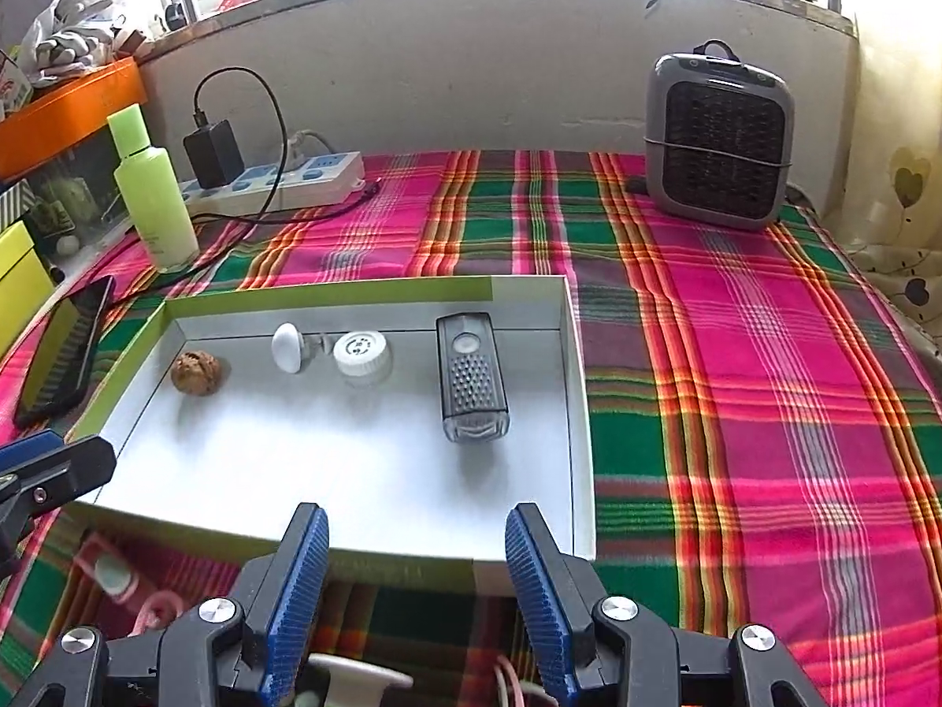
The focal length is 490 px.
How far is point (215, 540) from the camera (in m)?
0.165
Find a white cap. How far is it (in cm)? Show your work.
Position in the image: (362, 355)
Endpoints: (334, 357), (391, 357)
Apparent size = 391 - 334 = 57 px
Physical size: about 2.8 cm
Depth = focal length * physical size / apparent size = 490 * 2.8 / 57 = 24.1 cm
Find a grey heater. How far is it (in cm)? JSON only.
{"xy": [718, 139], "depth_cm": 26.1}
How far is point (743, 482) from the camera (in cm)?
17.2
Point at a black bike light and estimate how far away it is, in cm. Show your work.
Position in the image: (470, 385)
Endpoints: (440, 380), (500, 374)
Apparent size = sqrt((500 - 440)^2 + (380 - 374)^2) = 60 px
Physical size: about 2.6 cm
Depth = focal length * physical size / apparent size = 490 * 2.6 / 60 = 21.2 cm
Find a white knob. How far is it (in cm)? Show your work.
Position in the image: (287, 345)
Endpoints: (282, 325), (295, 373)
Apparent size = sqrt((295 - 282)^2 + (373 - 325)^2) = 50 px
Physical size: about 2.6 cm
Depth = focal length * physical size / apparent size = 490 * 2.6 / 50 = 25.5 cm
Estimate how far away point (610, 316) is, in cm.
25.6
